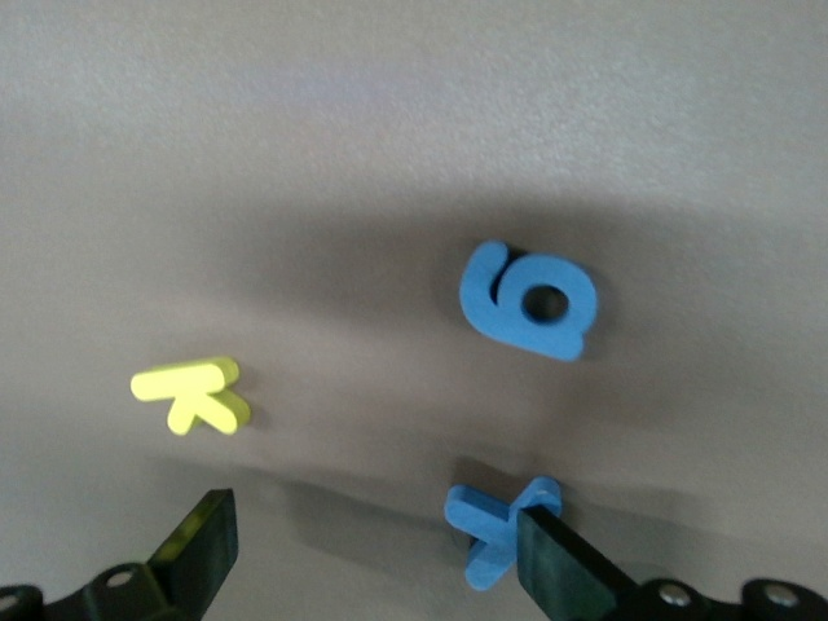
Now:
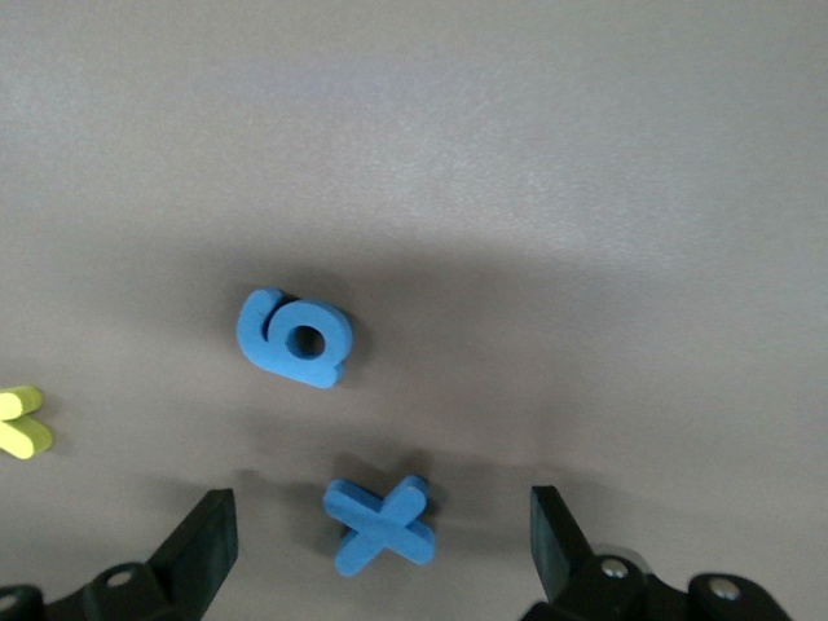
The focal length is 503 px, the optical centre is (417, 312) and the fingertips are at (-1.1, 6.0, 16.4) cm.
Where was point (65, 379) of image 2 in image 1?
[260, 349]
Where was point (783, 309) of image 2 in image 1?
out of view
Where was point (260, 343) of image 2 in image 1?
[488, 307]
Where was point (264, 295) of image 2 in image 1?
[494, 249]
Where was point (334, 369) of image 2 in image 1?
[580, 336]
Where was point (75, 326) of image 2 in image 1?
[272, 292]
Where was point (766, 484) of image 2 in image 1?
out of view
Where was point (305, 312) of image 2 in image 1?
[545, 268]
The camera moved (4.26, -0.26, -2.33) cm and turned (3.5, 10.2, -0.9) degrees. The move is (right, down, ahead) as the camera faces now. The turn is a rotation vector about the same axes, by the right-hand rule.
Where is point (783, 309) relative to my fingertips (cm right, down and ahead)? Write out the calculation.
In image 1: out of view, so can't triangulate
Estimated depth: about 15.1 cm
Right of the camera: about 11.2 cm
Down from the camera: about -0.1 cm
From the fingertips = (right, down, depth) - fingertips = (11.2, -0.1, 15.1) - (-1.1, 6.0, 16.4) = (12.3, -6.1, -1.3) cm
If I closed now, would that point be between the fingertips? no
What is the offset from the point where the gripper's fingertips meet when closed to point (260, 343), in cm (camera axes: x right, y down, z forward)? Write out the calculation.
In image 1: (488, 307)
Lens distortion: small
With the camera's turn undone = (488, 307) rotated by (-3.5, -10.2, 0.9) degrees = (398, 338)
Shift in x = 398 - 260 = 138 px
Pixels from centre = 398 - 417 = -19 px
Depth = (focal length * move right - pixels from centre * move ahead) / shift = (503 * 4.26 - (-19) * (-2.33)) / 138 = (2142.78 - 44.27) / 138 = 2098.51 / 138 = 15.2 cm
Right of the camera = (x - centre x) * depth / focal length = (260 - 417) * 15.2 / 503 = -4.7 cm
Down from the camera = (y - centre y) * depth / focal length = (343 - 312) * 15.2 / 503 = 0.9 cm
From the fingertips = (right, down, depth) - fingertips = (-4.7, 0.9, 15.2) - (-1.1, 6.0, 16.4) = (-3.6, -5.1, -1.2) cm
If I closed now, would that point be between the fingertips? no
